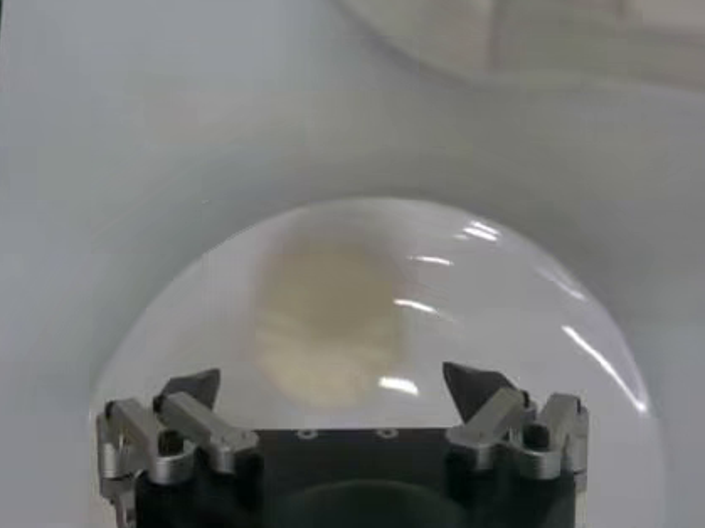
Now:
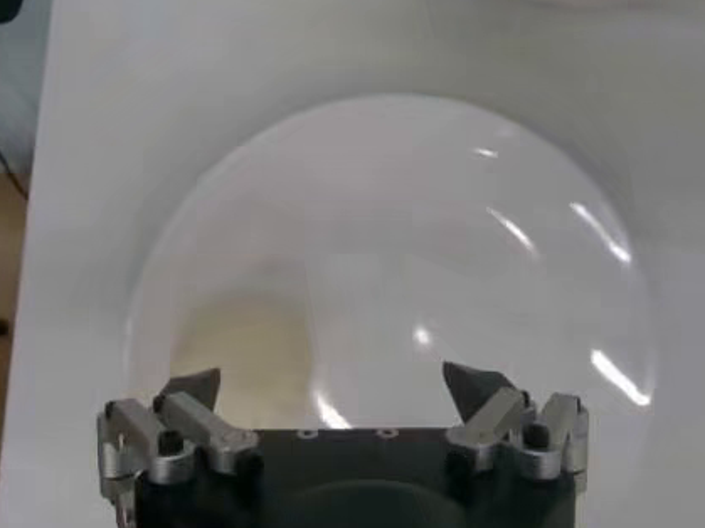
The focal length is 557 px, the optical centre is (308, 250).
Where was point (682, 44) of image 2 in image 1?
[648, 110]
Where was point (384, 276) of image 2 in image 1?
[353, 378]
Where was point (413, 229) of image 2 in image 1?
[379, 326]
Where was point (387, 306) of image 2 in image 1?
[359, 410]
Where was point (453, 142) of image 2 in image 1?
[413, 233]
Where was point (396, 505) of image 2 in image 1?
on the gripper
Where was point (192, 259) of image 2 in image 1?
[146, 377]
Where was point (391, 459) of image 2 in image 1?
on the gripper
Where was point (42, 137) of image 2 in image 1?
out of view
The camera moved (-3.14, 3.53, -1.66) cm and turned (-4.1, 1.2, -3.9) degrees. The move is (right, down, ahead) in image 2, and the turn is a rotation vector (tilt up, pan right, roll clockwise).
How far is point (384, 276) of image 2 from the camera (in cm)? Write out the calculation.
Match in image 1: (353, 378)
Lens distortion: small
With the camera's turn undone = (353, 378) rotated by (4.1, -1.2, 3.9) degrees = (333, 339)
Shift in y = 339 - 276 = 63 px
Pixels from centre = 339 - 250 = 89 px
Depth = (focal length * move down - pixels from centre * move ahead) / shift = (557 * 3.53 - 89 * (-1.66)) / 63 = (1966.21 - (-147.74)) / 63 = 2113.95 / 63 = 33.6 cm
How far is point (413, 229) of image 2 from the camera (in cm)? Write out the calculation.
Match in image 1: (379, 326)
Lens distortion: small
With the camera's turn undone = (379, 326) rotated by (4.1, -1.2, 3.9) degrees = (363, 290)
Shift in y = 290 - 229 = 61 px
Pixels from centre = 290 - 250 = 40 px
Depth = (focal length * move down - pixels from centre * move ahead) / shift = (557 * 3.53 - 40 * (-1.66)) / 61 = (1966.21 - (-66.4)) / 61 = 2032.61 / 61 = 33.3 cm
